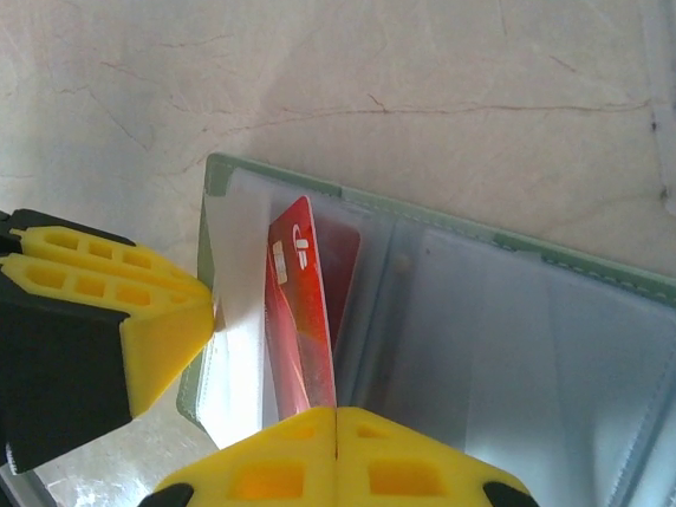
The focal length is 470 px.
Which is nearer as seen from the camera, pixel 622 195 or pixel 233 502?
pixel 233 502

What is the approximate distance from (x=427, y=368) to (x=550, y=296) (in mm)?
37

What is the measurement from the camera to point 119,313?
128 millimetres

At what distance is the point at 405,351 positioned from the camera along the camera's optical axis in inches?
5.02

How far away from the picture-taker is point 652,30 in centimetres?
9.3

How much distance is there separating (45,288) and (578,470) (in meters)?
0.139

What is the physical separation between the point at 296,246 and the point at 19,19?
0.867ft

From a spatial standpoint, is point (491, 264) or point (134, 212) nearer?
point (491, 264)

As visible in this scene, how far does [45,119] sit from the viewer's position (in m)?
0.247

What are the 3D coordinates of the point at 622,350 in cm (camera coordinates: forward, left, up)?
(9.5, -5.8, -2.0)

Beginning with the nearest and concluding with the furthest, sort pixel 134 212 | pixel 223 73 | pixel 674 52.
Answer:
pixel 674 52
pixel 223 73
pixel 134 212

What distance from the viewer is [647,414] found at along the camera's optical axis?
9.3 cm

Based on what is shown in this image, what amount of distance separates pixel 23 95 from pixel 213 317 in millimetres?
204

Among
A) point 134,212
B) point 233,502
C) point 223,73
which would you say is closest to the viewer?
point 233,502

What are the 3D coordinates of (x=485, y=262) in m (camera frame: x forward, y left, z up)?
(0.114, -0.036, -0.002)

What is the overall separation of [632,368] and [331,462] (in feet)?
0.218

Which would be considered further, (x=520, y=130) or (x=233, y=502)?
(x=520, y=130)

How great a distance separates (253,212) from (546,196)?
0.290 ft

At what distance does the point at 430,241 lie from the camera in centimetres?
12.2

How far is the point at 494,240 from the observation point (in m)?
0.112

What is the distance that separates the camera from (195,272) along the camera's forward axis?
18.0cm

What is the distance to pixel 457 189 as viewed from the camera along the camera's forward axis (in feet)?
0.385

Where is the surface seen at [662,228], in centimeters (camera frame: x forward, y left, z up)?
(9.3, -6.5, 0.5)
